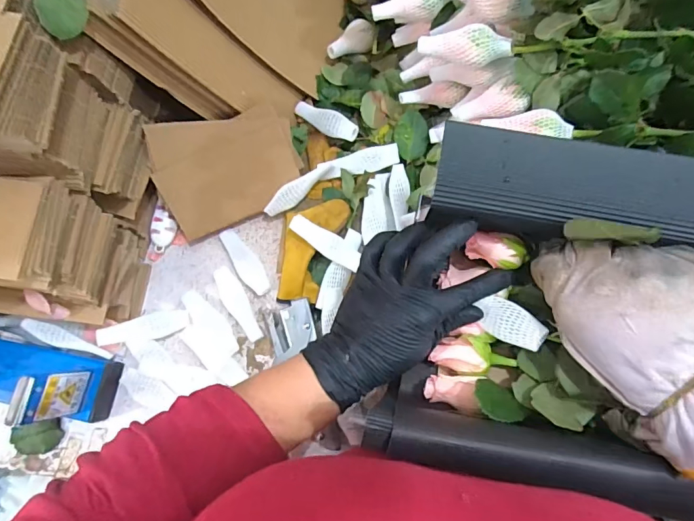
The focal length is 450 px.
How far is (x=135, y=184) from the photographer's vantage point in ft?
1.54

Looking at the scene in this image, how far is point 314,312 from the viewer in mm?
476

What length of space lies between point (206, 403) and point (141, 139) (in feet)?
0.93

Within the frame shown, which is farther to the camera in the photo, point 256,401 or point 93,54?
point 93,54

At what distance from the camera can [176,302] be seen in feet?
1.72

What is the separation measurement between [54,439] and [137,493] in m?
0.31

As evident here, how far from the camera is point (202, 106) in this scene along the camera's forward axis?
465 mm

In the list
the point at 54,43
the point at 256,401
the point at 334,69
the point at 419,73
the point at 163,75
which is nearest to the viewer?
the point at 256,401

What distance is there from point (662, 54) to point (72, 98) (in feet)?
1.68

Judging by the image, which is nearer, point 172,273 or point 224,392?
point 224,392

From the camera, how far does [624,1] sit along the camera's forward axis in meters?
0.37

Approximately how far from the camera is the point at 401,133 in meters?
0.48

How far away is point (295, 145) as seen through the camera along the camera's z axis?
0.50 m

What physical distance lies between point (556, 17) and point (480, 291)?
0.23 m

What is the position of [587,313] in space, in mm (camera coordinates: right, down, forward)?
(156, 35, 284)

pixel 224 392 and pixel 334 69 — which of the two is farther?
pixel 334 69

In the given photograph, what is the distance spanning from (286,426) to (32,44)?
319 millimetres

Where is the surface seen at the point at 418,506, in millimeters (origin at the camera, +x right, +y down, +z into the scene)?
(31, 106, 193)

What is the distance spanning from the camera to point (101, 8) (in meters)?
0.35

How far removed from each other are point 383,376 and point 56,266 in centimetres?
28.4

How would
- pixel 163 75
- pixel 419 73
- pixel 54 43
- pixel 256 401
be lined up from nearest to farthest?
pixel 256 401
pixel 54 43
pixel 163 75
pixel 419 73

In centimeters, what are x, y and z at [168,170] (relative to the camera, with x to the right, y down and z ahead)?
(-17.9, -9.1, 46.2)

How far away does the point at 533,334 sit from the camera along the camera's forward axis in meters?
0.32
